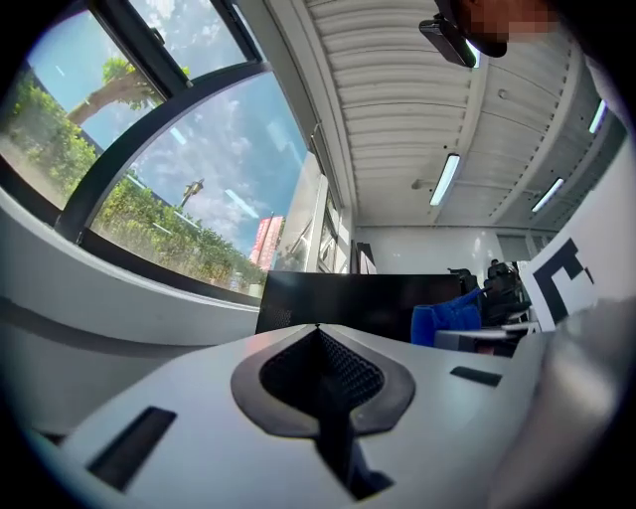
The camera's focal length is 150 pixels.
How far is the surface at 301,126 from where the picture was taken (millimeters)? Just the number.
1170
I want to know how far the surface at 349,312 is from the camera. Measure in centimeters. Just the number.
21.6
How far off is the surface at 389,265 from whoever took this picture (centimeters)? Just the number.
321.9
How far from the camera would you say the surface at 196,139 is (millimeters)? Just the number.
506
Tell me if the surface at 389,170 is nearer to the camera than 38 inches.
No
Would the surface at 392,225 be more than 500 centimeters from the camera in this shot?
No
